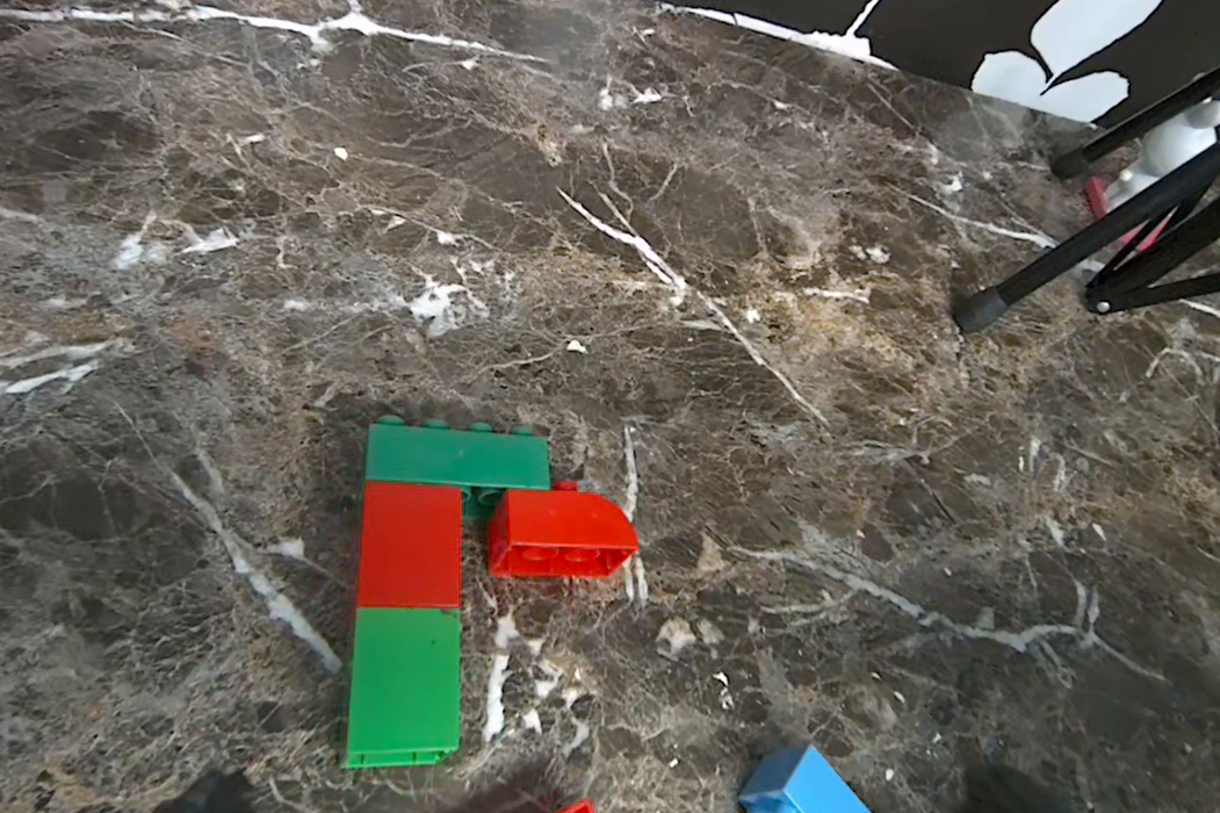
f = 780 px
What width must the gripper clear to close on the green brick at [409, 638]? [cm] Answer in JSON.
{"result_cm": 3.1}
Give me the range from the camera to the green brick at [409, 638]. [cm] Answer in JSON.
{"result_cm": 23.6}
